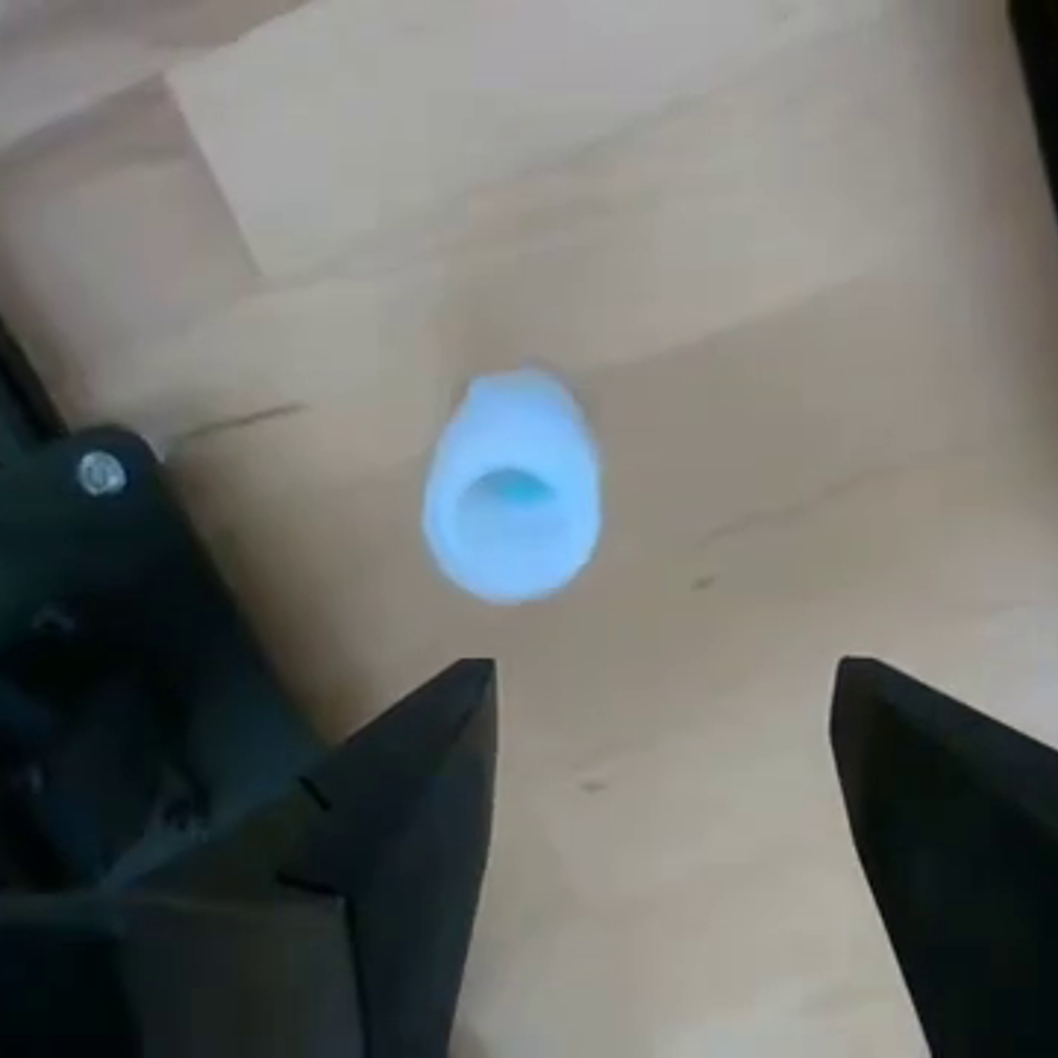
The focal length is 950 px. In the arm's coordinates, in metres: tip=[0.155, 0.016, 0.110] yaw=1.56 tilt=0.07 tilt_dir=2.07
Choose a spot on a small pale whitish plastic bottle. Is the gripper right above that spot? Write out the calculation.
Small pale whitish plastic bottle: at (512, 495)
Going straight down, the gripper lands at: (611, 533)
Gap right in the picture: about -0.017 m
Gap up in the picture: about 0.007 m
Picture right, in the arm's axes = (cos(yaw), sin(yaw)) = (cos(1.56), sin(1.56)) = (0.011, 1.000)
Picture up, in the arm's axes = (-sin(yaw), cos(yaw)) = (-1.000, 0.011)
Move = gap right * picture right + gap up * picture up = -0.017 * (0.011, 1.000) + 0.007 * (-1.000, 0.011) = (-0.007, -0.017) m
Target = tip + move = (0.155, 0.016) + (-0.007, -0.017) = (0.148, -0.001) m
Length of the move = sqrt((-0.007)^2 + (-0.017)^2) = 0.018 m
Lined up (within 0.02 m)? 0.018 < 0.02, so yes
